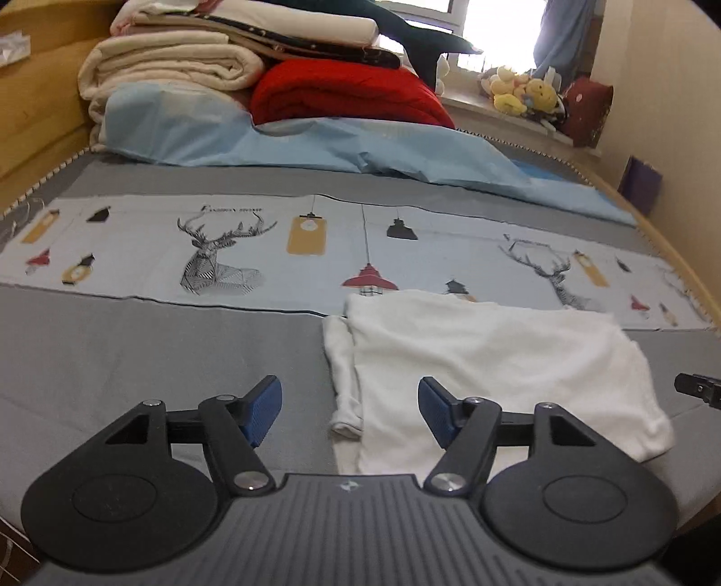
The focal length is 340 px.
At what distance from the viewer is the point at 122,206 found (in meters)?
0.545

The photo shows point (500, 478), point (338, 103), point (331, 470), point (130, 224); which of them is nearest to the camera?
point (500, 478)

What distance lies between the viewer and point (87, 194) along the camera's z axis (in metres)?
0.553

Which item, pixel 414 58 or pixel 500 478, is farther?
pixel 414 58

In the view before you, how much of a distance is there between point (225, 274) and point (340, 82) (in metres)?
0.572

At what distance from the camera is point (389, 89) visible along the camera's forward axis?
70.8 cm

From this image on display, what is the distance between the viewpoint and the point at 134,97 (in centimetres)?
53.5

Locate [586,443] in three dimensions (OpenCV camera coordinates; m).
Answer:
(0.061, 0.034, 0.076)

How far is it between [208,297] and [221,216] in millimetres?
219

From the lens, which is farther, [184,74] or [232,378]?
[184,74]

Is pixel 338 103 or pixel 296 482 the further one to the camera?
pixel 338 103

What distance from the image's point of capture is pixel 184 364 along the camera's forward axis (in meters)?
0.353

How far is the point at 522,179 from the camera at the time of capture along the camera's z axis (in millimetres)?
797

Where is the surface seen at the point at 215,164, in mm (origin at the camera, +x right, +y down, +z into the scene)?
(-371, -384, 706)

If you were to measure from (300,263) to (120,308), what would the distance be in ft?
0.931

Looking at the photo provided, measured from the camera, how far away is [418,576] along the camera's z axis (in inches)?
1.64

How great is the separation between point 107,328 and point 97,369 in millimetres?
68

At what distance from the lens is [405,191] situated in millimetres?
730

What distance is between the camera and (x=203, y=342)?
0.381m

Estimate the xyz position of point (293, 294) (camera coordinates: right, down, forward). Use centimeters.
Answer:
(-10.4, -4.0, 46.4)

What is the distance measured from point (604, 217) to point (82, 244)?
130.0 cm

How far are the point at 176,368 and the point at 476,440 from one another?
0.365 meters

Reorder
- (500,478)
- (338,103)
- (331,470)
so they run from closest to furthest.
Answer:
(500,478) → (331,470) → (338,103)
